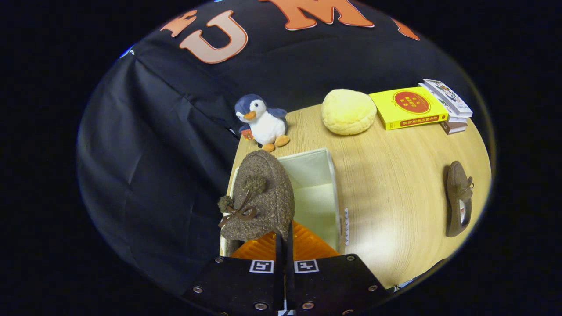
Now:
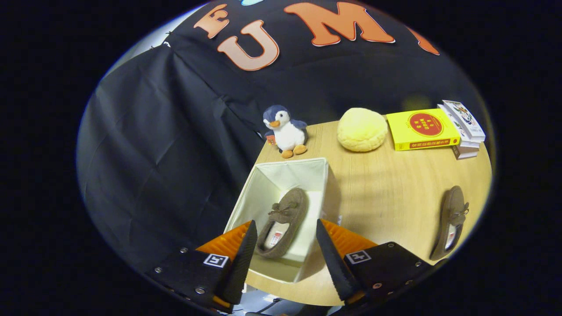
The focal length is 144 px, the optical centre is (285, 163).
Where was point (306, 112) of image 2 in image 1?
[283, 98]
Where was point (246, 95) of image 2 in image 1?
[211, 91]
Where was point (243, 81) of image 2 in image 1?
[208, 76]
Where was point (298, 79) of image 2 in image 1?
[268, 65]
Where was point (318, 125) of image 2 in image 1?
[297, 112]
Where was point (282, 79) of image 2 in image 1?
[250, 68]
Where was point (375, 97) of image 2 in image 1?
[356, 79]
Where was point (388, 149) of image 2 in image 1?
[378, 129]
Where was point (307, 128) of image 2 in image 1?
[286, 116]
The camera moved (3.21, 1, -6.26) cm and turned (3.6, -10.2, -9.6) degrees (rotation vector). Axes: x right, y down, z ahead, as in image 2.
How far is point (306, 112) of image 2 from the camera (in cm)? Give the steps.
Same point in image 1: (283, 98)
Lens distortion: too large to triangulate
Depth by eye ≈ 70.1 cm
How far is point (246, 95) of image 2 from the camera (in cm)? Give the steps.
Same point in image 1: (211, 91)
Lens distortion: too large to triangulate
Depth by eye ≈ 74.5 cm
